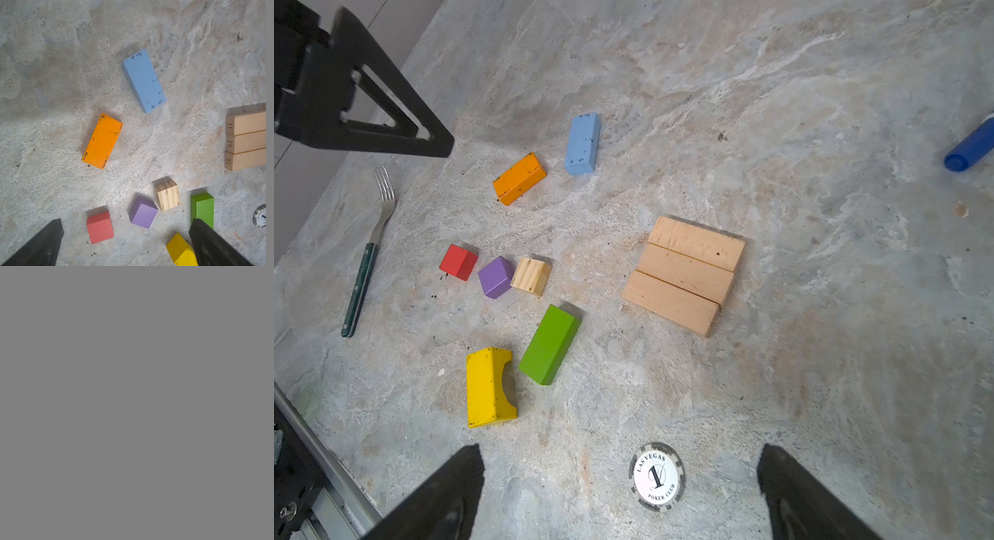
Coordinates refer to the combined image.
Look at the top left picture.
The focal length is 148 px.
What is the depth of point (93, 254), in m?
0.22
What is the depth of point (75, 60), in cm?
16.6
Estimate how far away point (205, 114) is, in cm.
20.8
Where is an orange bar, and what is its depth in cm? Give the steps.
Pixel: (102, 141)
Opposite edges: (92, 165), (112, 118)
Apparent size = √((112 − 92)² + (165 − 118)²) = 51 px
Real size ≈ 5.7 cm
Depth = focal length × real size ÷ apparent size = 148 × 5.7 ÷ 51 = 16.5 cm
